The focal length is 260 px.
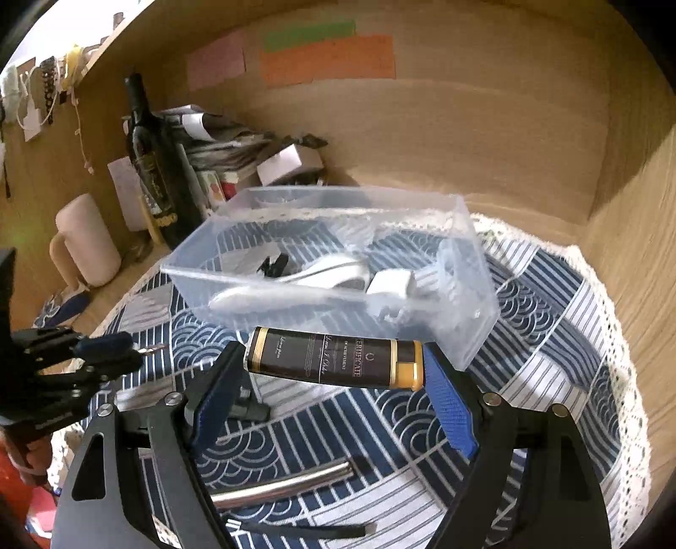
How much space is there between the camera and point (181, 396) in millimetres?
71

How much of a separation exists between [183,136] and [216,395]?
1.230 feet

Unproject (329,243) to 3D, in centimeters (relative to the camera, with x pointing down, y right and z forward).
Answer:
(-4.6, -0.4, 31.9)

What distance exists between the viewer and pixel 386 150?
1.092ft

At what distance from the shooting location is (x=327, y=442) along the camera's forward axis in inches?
5.92

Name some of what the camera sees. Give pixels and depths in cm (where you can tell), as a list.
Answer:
- metal tube (282, 486): 11.9 cm
- pink cup (86, 240)
- small black clip (273, 266): 26.4 cm
- wine bottle (151, 160): 26.1 cm
- black pen (303, 528)
- clear plastic box (478, 338)

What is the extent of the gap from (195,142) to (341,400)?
38.9cm

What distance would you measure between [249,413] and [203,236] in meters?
0.173

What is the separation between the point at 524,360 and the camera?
0.173 meters

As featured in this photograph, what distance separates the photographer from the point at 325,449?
146mm

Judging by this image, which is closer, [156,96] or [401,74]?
[401,74]

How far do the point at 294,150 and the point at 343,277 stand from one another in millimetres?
205

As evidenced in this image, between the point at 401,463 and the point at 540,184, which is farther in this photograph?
the point at 540,184

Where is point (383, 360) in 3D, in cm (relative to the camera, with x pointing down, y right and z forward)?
(3.5, 2.2, 10.9)

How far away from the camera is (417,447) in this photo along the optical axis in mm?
141

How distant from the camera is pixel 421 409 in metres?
0.161

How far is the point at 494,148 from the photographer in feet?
0.865

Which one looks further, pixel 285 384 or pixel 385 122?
pixel 385 122
